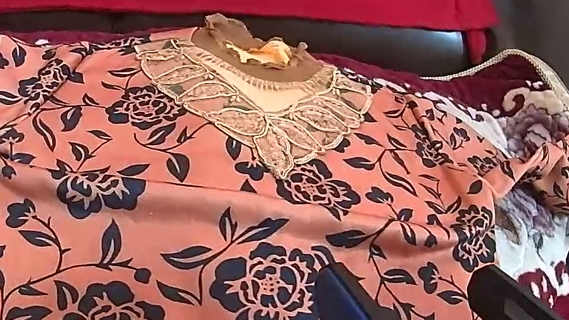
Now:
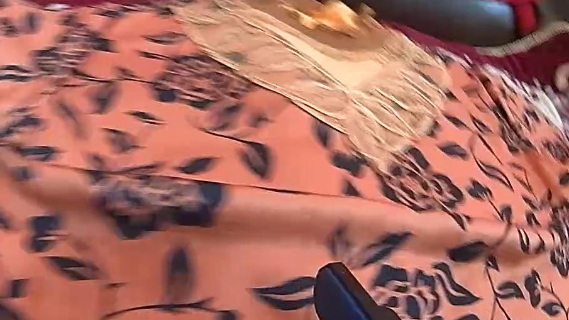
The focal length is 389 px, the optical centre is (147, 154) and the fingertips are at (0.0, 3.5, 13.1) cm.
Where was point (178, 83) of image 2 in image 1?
[126, 108]
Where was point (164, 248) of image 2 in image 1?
[102, 224]
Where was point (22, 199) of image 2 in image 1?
[4, 190]
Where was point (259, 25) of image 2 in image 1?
[200, 62]
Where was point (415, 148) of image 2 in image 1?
[320, 160]
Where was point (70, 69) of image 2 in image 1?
[47, 96]
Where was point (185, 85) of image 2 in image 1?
[131, 109]
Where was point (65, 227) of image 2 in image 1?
[34, 210]
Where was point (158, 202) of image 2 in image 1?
[99, 192]
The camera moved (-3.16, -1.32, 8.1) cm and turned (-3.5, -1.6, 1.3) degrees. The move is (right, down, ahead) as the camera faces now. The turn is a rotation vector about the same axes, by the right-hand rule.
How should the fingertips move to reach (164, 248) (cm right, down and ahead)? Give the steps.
Match in image 1: (102, 224)
Lens distortion: small
Without the rotation = (102, 224) rotated by (3.5, 1.6, -1.3) degrees = (115, 200)
Disparity in x = 115 - 164 = -49 px
Pixels from centre = 115 - 147 = -32 px
Depth = (focal length * move right - pixels from centre * move ahead) / disparity = (389 * (-3.16) - (-32) * 8.1) / (-49) = (-1229.24 - (-259.2)) / (-49) = -970.04 / (-49) = 19.8 cm
Right of the camera = (x - centre x) * depth / focal length = (164 - 147) * 19.8 / 389 = 0.9 cm
Down from the camera = (y - centre y) * depth / focal length = (248 - 154) * 19.8 / 389 = 4.8 cm
From the fingertips = (right, down, depth) - fingertips = (0.9, 4.8, 19.8) - (0.0, 3.5, 13.1) = (0.9, 1.3, 6.7) cm
Between the fingers? no
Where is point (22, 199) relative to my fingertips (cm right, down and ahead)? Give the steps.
Match in image 1: (4, 190)
Lens distortion: small
Without the rotation = (4, 190) rotated by (3.5, 1.6, -1.3) degrees = (17, 169)
Disparity in y = 169 - 199 = -30 px
Pixels from centre = 169 - 154 = 15 px
Depth = (focal length * move down - pixels from centre * move ahead) / disparity = (389 * (-1.32) - 15 * 8.1) / (-30) = (-513.48 - 121.5) / (-30) = -634.98 / (-30) = 21.2 cm
Right of the camera: about -7.2 cm
Down from the camera: about 2.6 cm
From the fingertips = (right, down, depth) - fingertips = (-7.2, 2.6, 21.2) - (0.0, 3.5, 13.1) = (-7.2, -0.9, 8.1) cm
Between the fingers? no
